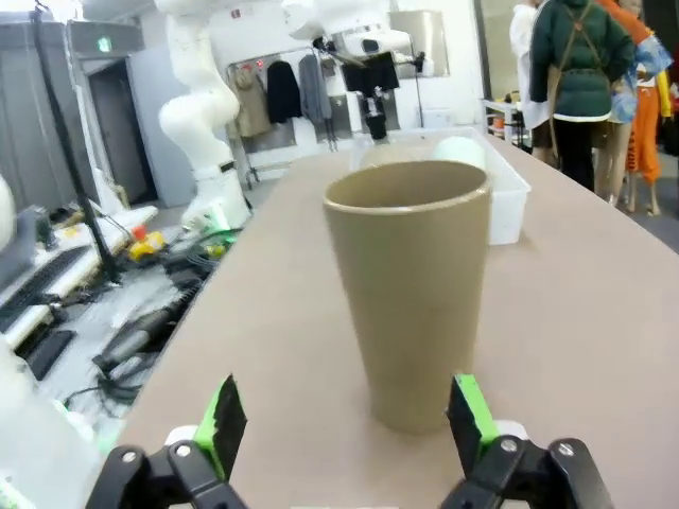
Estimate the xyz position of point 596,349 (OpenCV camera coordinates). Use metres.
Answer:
(0.210, 0.066, 0.264)

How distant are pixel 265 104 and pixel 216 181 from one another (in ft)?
10.457

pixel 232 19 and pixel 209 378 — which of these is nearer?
pixel 209 378

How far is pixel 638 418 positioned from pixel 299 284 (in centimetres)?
35.9

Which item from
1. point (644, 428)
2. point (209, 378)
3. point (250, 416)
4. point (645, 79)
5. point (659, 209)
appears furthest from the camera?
point (659, 209)

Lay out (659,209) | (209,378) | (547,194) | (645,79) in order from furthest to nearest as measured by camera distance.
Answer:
(659,209)
(645,79)
(547,194)
(209,378)

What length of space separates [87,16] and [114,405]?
14.227 feet

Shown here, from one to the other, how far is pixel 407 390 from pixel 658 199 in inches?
128.61

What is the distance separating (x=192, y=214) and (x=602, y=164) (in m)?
2.181

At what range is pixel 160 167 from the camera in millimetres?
3974

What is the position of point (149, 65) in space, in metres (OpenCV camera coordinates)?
(-2.071, -2.195, 3.390)

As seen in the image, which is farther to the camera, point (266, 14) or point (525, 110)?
point (266, 14)

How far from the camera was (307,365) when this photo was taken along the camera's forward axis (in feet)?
1.029

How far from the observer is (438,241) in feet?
0.523

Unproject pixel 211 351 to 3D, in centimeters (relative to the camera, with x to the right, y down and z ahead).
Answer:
(-12.3, 7.9, 34.7)

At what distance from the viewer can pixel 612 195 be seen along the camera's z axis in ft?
6.057

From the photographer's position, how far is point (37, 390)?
0.987ft

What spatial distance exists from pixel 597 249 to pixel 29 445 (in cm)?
67.4

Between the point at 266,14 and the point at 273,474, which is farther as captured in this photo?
the point at 266,14

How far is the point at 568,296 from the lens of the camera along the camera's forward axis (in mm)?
330

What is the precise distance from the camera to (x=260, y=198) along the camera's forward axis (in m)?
3.680

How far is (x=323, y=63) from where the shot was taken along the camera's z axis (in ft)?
11.421

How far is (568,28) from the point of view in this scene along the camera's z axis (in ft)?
4.388
